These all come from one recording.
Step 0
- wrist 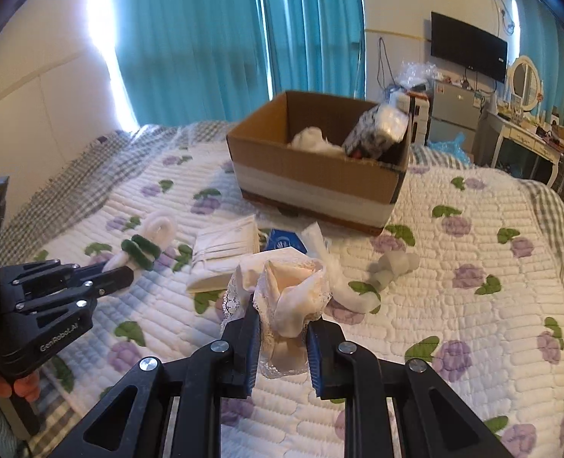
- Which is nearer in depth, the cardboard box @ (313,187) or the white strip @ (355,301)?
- The white strip.
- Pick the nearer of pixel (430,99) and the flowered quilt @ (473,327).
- The flowered quilt @ (473,327).
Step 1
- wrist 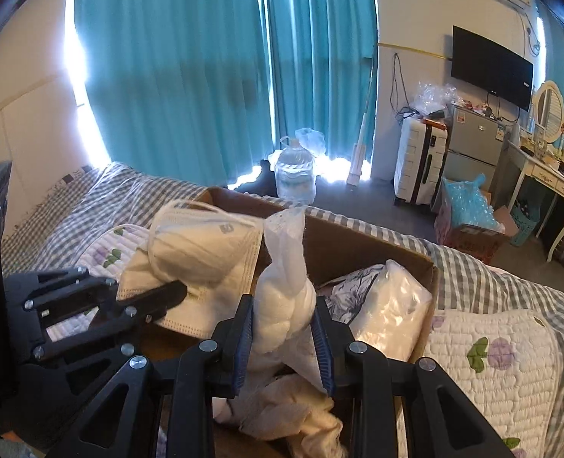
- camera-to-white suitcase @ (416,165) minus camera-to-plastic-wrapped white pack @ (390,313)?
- 117.8 cm.
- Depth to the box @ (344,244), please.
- 18.2 cm.
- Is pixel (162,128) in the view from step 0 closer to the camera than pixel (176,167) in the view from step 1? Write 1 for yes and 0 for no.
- 1
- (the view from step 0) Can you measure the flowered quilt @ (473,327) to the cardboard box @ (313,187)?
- 24.2 cm.
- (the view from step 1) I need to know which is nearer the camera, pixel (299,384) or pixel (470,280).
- Pixel (299,384).
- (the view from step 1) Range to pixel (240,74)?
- 143.4 cm.
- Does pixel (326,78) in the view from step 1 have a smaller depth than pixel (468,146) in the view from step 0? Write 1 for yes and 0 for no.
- 0
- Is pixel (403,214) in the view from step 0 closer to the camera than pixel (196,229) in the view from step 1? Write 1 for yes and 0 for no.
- 0
